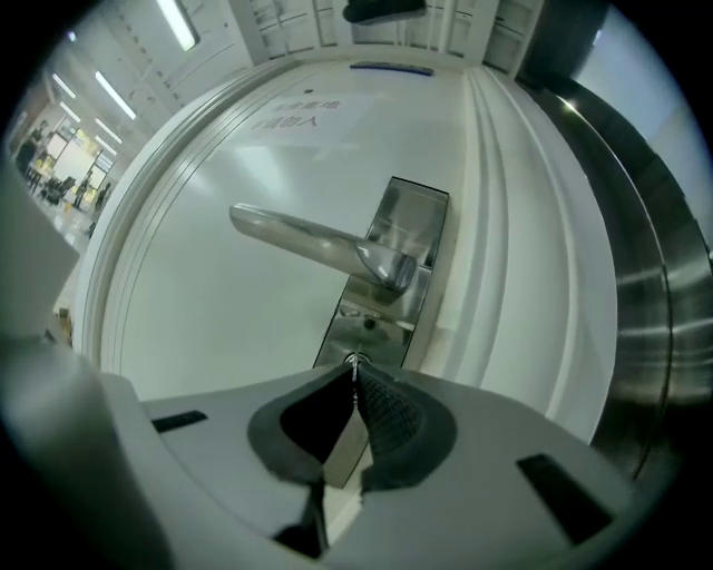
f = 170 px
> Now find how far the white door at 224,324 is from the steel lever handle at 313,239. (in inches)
5.7
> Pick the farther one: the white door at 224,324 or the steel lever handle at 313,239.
white door
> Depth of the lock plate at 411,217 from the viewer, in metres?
0.157
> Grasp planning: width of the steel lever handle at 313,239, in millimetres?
21
